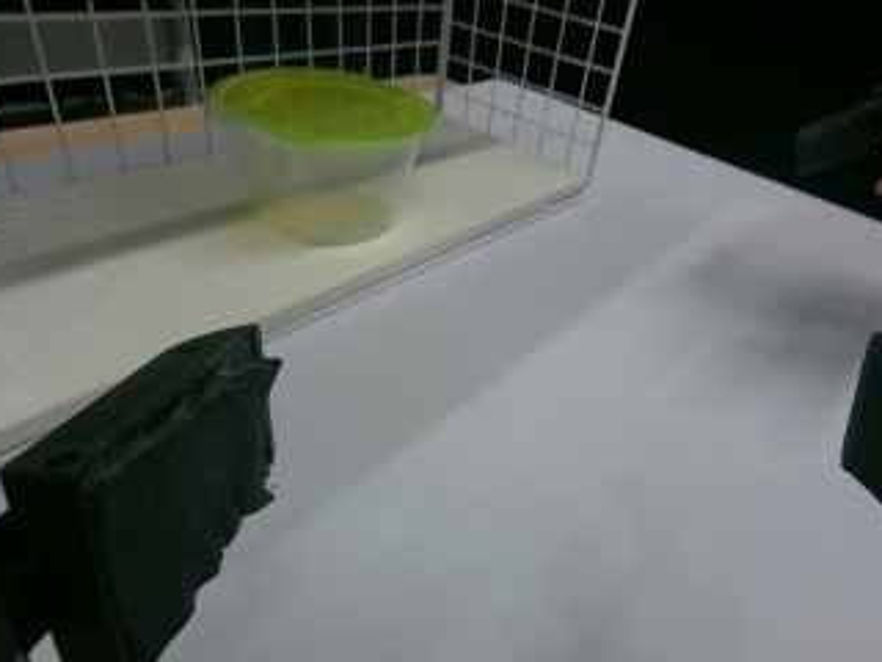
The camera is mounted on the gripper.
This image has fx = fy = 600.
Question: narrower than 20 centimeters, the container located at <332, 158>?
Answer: yes

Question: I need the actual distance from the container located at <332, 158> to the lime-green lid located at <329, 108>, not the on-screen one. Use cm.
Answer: 5.9 centimeters

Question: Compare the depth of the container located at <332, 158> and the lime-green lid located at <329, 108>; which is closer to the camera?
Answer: the container

